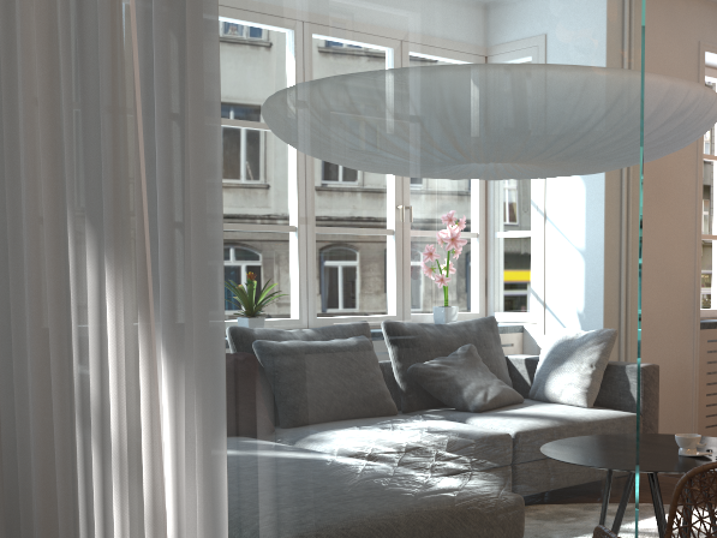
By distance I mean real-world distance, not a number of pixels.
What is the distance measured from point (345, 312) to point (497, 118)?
22.0 inches

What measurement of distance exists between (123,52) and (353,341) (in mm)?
1134

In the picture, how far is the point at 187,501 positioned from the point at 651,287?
4464 millimetres

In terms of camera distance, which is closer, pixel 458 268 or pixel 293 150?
pixel 458 268

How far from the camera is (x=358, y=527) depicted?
2.16 m

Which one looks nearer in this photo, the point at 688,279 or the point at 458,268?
the point at 458,268

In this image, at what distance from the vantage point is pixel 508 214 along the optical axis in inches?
72.0

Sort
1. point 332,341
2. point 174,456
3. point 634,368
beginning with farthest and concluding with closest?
point 174,456
point 332,341
point 634,368

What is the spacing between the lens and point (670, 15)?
20.9 feet

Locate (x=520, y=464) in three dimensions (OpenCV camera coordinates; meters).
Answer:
(0.28, 0.34, 1.80)

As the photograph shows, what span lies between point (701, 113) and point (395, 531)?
1.68 m

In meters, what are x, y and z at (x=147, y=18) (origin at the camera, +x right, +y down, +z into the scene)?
(-0.49, -0.58, 2.61)

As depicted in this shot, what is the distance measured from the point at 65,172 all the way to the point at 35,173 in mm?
28

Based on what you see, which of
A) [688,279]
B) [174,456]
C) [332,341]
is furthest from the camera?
[688,279]

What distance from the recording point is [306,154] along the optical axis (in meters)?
2.30

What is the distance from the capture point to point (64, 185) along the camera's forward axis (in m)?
1.04

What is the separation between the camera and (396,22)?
206 cm

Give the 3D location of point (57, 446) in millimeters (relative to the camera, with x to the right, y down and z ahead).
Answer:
(-290, 172, 1038)

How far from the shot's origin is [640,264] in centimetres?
161

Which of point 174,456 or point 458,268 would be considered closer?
point 458,268

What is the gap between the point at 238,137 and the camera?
98.8 inches

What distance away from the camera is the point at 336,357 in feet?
7.28

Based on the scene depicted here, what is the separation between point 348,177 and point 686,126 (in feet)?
4.46
